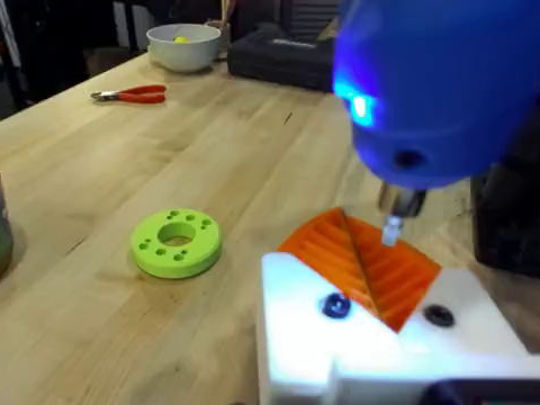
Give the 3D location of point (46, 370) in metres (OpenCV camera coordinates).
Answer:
(-0.169, 0.127, 0.297)

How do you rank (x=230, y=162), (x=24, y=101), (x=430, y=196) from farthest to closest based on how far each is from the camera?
(x=24, y=101)
(x=230, y=162)
(x=430, y=196)

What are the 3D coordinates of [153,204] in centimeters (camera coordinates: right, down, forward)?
(-13.8, 0.2, 47.6)

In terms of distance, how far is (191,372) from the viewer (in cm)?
30.5

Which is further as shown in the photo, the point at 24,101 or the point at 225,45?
the point at 24,101

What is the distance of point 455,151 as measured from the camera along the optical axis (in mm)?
90

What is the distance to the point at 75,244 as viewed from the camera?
0.410 meters

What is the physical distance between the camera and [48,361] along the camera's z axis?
0.303 metres

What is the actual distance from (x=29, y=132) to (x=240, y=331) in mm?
487

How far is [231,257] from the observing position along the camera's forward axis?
41.0cm

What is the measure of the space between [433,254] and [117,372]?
1.052 ft

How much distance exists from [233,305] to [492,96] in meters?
0.309

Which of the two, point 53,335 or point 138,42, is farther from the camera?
point 138,42

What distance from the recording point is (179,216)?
1.392ft

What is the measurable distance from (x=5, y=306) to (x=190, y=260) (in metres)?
0.165

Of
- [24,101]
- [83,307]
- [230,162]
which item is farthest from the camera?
[24,101]

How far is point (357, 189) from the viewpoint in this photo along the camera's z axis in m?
0.524

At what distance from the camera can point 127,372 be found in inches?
11.83

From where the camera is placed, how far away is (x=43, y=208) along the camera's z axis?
1.496ft

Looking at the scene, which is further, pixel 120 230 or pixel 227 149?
pixel 227 149

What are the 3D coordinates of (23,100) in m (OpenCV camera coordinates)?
(-1.350, -0.557, 2.157)

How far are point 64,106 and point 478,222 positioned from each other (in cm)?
65.4

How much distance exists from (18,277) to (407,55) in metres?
0.404
